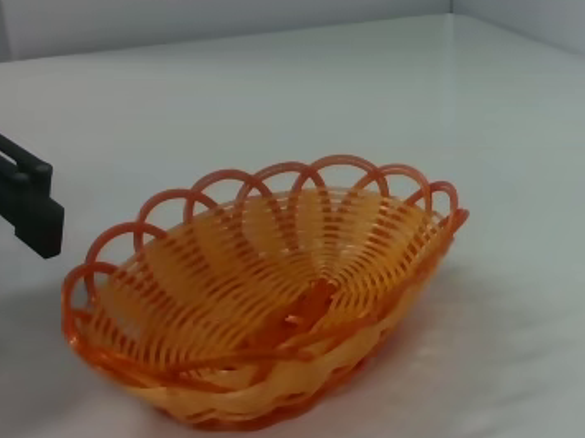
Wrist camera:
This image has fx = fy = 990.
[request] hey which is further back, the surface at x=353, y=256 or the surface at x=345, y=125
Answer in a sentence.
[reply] The surface at x=345, y=125 is the farther one.
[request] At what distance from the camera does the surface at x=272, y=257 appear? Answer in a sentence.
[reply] It's about 43.7 cm away.
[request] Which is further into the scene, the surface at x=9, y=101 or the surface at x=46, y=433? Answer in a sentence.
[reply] The surface at x=9, y=101 is the farther one.
